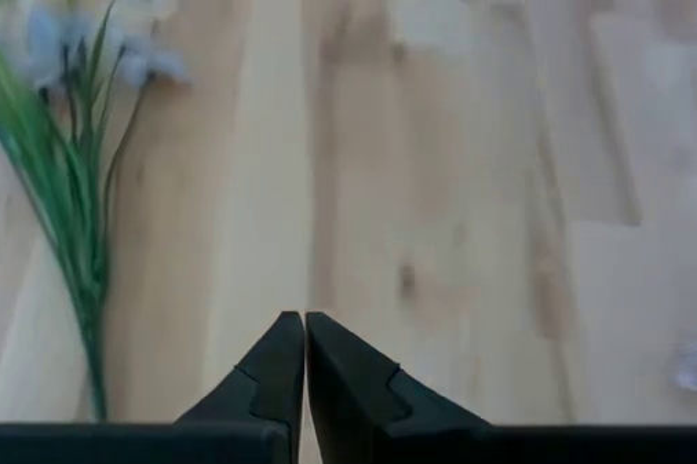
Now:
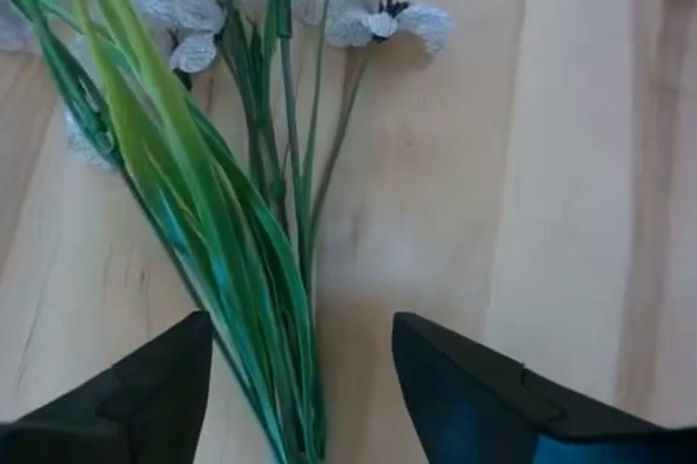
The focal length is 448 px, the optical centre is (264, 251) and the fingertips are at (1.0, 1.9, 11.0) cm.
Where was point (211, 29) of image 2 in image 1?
[58, 73]
